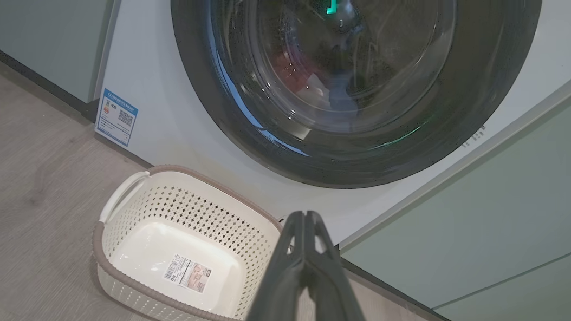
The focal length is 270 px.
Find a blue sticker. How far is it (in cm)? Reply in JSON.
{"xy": [114, 122], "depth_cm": 53.7}
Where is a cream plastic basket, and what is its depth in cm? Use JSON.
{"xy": [186, 237], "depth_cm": 56.7}
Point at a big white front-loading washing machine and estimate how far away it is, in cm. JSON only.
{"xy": [321, 100], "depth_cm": 46.6}
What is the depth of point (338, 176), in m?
0.498
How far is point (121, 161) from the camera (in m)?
0.589
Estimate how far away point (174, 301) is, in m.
0.353
